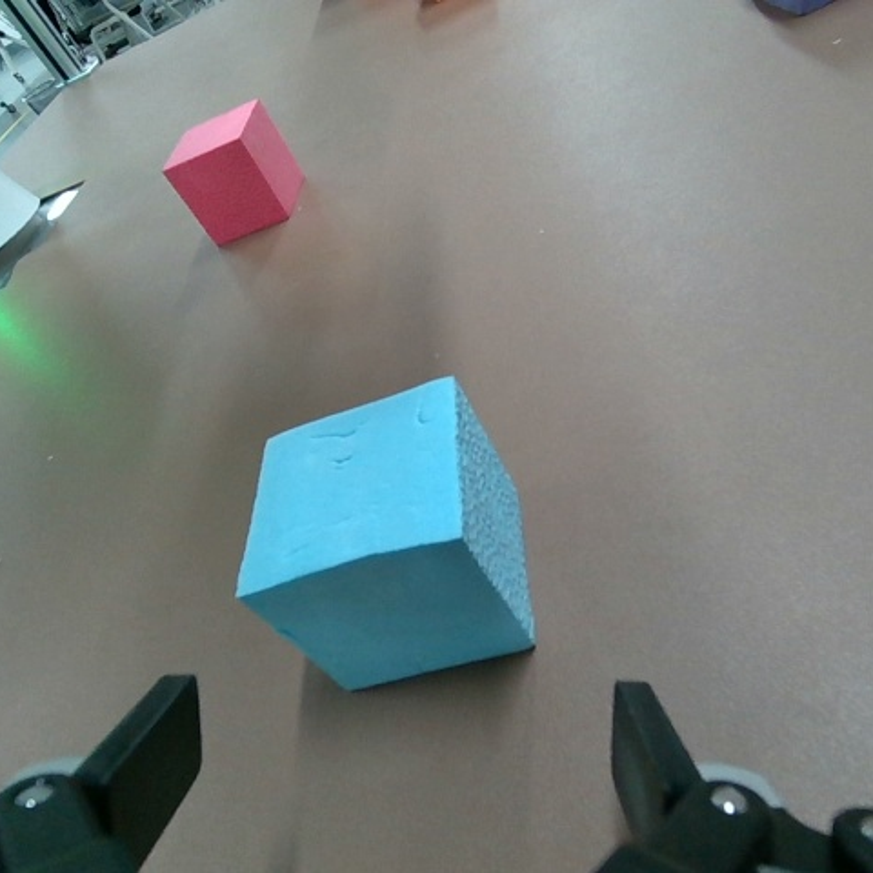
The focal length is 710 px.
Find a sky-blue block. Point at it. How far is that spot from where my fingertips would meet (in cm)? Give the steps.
Where the fingertips would meet: at (412, 695), depth ~ 16.4 cm
Sky-blue block: at (384, 564), depth ~ 17.4 cm
Forward = object depth - fingertip depth = 17.4 - 16.4 = 1.0 cm
Right of the fingertips ~ -0.8 cm
Down from the fingertips ~ -2.9 cm
Distance = sqrt(forward**2 + right**2 + down**2) = sqrt(1.0**2 + (-0.8)**2 + (-2.9)**2) = 3.2 cm
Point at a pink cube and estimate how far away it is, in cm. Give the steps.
Pixel: (233, 171)
Edge pixels: (204, 123), (265, 226)
Size in the image = sqrt((265 - 204)**2 + (226 - 123)**2) = 120 px
Physical size ~ 8.1 cm
Depth = focal length * physical size / size in the image = 710 * 8.1 / 120 = 47.9 cm
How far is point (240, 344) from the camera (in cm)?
38.3
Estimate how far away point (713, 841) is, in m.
0.10
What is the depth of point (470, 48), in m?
0.55
